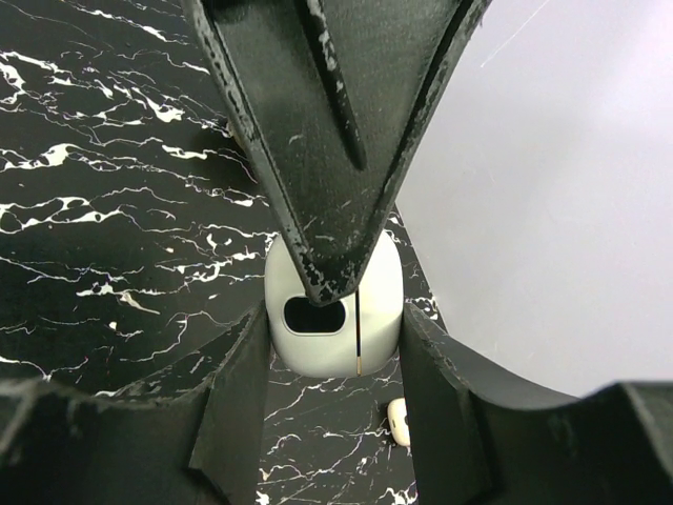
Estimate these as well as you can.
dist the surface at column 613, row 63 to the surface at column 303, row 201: 0.605 m
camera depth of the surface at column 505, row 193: 0.618 m
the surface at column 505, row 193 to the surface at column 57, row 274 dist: 0.567 m
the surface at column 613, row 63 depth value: 0.523 m
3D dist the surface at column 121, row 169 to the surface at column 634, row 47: 0.614 m
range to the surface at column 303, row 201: 0.096 m
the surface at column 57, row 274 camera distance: 0.311 m
